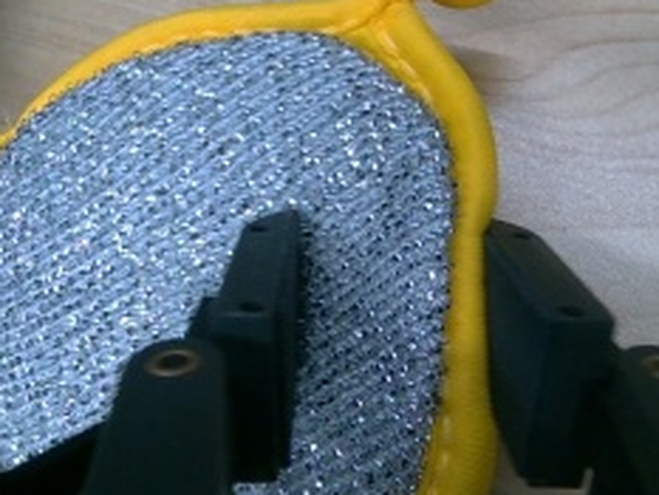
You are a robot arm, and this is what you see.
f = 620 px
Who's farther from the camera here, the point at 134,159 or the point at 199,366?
The point at 134,159

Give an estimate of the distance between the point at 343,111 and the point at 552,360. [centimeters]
About 5.0cm

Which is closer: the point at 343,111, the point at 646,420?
The point at 646,420

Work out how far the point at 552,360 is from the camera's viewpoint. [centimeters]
About 7.0cm

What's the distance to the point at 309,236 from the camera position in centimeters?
About 8.7cm

